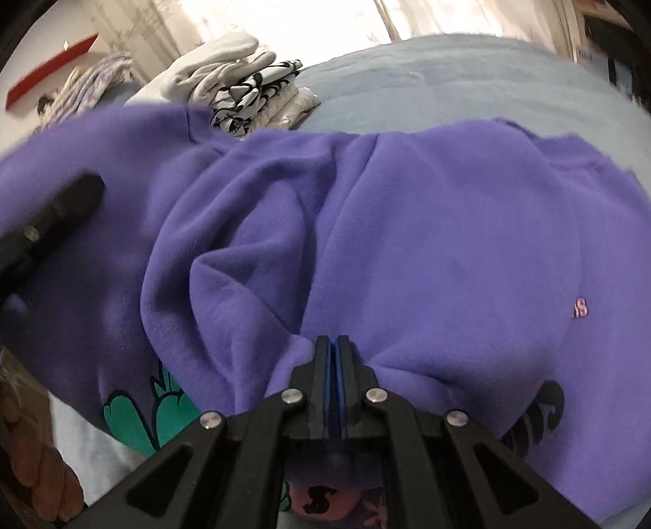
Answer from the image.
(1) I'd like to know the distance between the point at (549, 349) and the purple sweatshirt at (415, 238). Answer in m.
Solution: 0.084 m.
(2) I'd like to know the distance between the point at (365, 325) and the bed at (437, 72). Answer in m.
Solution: 0.524 m.
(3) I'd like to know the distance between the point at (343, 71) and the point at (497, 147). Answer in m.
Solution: 0.633 m.
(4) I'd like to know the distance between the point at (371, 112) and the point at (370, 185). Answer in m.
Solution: 0.268 m.
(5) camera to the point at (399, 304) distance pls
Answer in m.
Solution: 0.114 m.
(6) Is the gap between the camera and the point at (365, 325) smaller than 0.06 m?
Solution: No.
